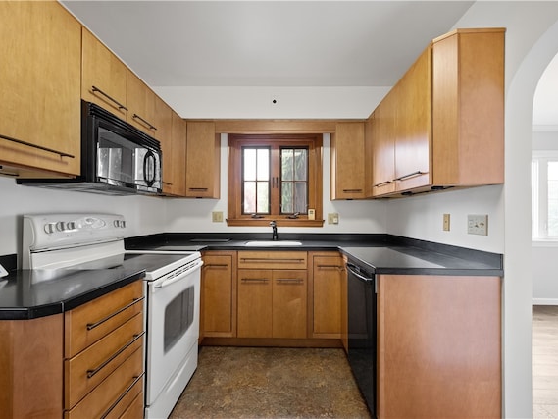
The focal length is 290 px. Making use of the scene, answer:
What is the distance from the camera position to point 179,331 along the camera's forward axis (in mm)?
1906

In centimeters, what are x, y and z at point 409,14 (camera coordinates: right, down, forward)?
(83, -123, 185)

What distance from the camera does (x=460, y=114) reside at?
1.47 m

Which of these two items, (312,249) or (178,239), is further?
(178,239)

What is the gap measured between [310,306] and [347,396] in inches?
31.0

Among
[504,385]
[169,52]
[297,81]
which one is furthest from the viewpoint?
[297,81]

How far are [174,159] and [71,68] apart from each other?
1.29 meters

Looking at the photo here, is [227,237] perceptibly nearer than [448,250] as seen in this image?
No

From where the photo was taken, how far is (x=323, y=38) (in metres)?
2.11

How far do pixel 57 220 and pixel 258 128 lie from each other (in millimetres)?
1885

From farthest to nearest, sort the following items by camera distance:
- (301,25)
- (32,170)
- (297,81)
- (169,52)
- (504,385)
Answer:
(297,81) → (169,52) → (301,25) → (504,385) → (32,170)

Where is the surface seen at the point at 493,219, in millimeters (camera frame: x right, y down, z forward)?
(1137, 52, 1547)

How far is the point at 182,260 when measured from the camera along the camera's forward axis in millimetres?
1949

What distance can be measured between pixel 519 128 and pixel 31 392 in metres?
2.28

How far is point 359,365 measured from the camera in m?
1.88

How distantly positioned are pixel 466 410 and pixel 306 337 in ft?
4.33

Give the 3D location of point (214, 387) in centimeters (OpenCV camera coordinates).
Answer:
(-45, 124, 205)

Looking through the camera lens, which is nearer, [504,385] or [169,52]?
[504,385]

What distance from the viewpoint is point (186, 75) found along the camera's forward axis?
9.09 ft

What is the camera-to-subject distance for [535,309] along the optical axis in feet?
12.2

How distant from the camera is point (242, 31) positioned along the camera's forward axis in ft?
6.71

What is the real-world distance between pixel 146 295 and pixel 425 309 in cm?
146

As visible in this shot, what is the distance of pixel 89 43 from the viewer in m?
1.50
